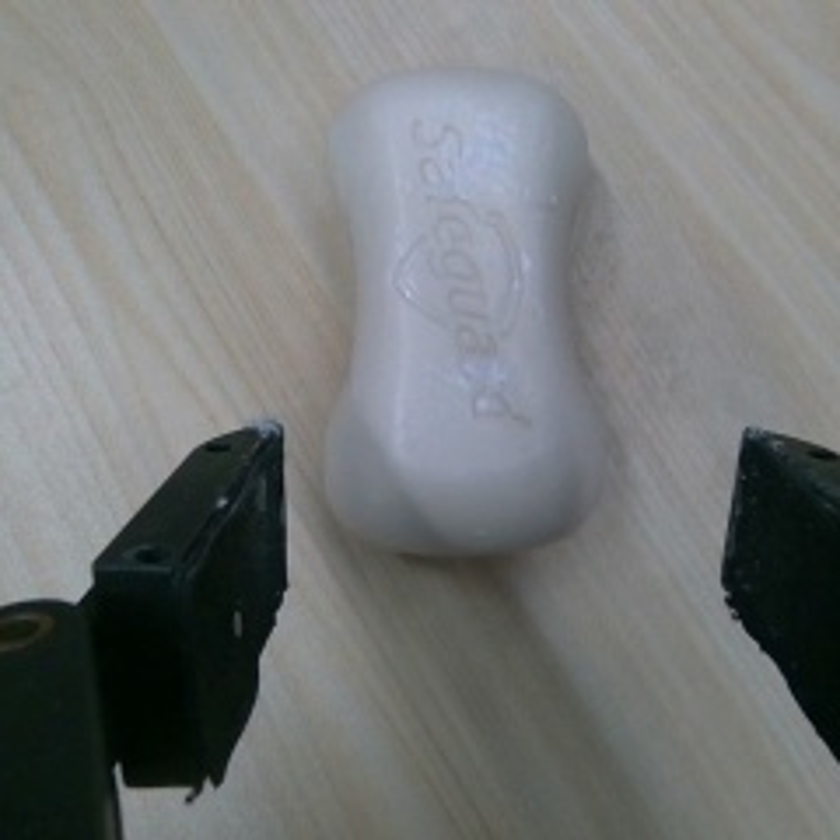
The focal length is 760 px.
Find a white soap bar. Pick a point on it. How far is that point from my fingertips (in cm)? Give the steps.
Where the fingertips would meet: pixel (493, 463), depth: about 11.2 cm
White soap bar: pixel (467, 428), depth: about 12.9 cm
Forward = object depth - fingertip depth = 12.9 - 11.2 = 1.7 cm
Right of the fingertips: about -0.3 cm
Down from the fingertips: about -0.5 cm
Distance = sqrt(forward^2 + right^2 + down^2) = sqrt(1.7^2 + (-0.3)^2 + (-0.5)^2) = 1.8 cm
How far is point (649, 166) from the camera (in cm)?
17.0
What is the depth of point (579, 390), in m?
0.135
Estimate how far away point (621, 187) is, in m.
0.169
